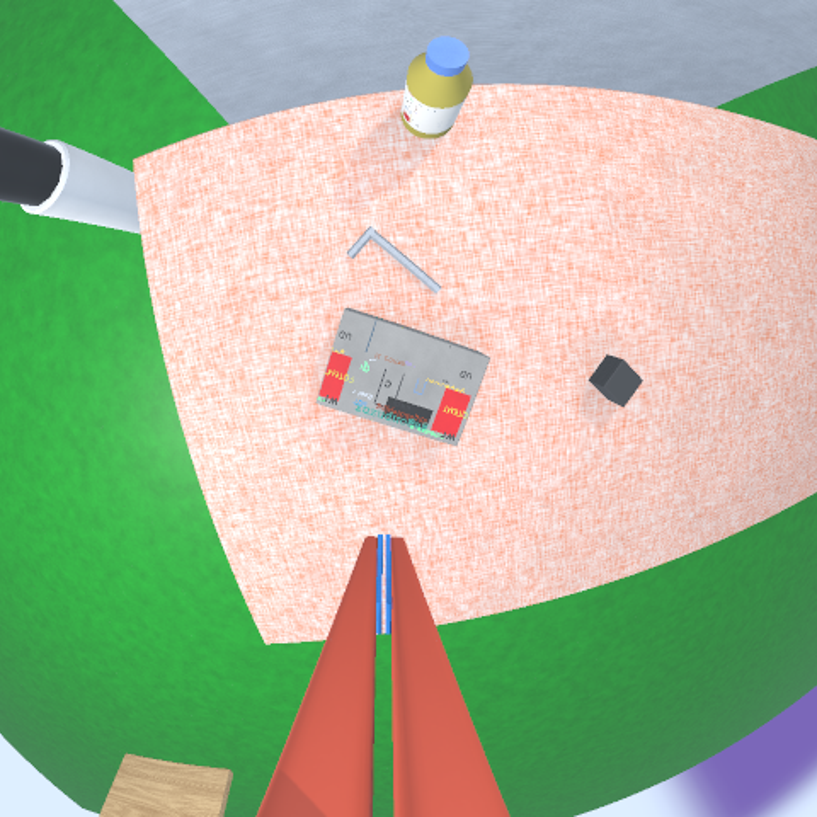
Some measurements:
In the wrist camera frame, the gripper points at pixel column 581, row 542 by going down.
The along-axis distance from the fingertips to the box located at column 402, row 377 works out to 0.26 m.
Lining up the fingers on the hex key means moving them 0.01 m right and 0.10 m up.
